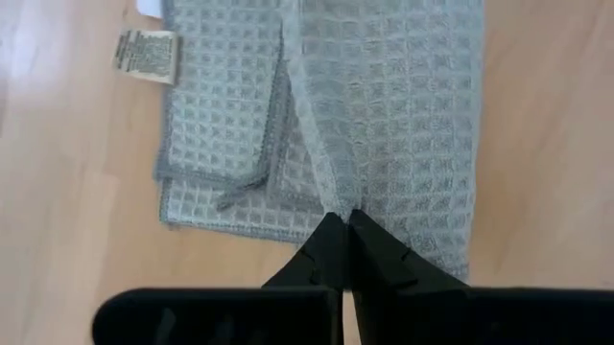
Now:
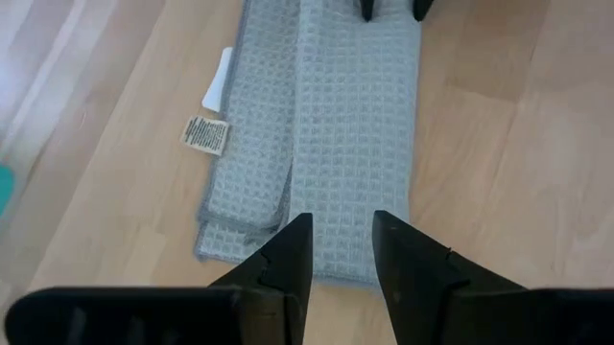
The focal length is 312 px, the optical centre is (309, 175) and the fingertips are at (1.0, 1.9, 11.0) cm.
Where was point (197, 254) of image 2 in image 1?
[165, 221]
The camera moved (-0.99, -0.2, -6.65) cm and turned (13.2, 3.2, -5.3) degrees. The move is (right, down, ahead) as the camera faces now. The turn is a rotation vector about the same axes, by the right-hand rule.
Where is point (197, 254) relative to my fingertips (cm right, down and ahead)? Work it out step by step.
Same point in image 1: (165, 221)
Lens distortion: small
Corrected for the turn = (165, 221) rotated by (-13.2, -3.2, 5.3) degrees = (126, 285)
Disparity in x = 126 - 197 = -71 px
Pixels from centre = 126 - 309 = -183 px
Depth = (focal length × move right - pixels from centre × move ahead) / disparity = (312 × (-0.99) - (-183) × (-6.65)) / (-71) = (-308.88 - 1216.95) / (-71) = -1525.83 / (-71) = 21.5 cm
Right of the camera = (x - centre x) × depth / focal length = (197 - 309) × 21.5 / 312 = -7.7 cm
Down from the camera = (y - centre y) × depth / focal length = (254 - 175) × 21.5 / 312 = 5.4 cm
From the fingertips = (right, down, depth) - fingertips = (-7.7, 5.4, 21.5) - (1.0, 1.9, 11.0) = (-8.7, 3.5, 10.5) cm
Between the fingers? no
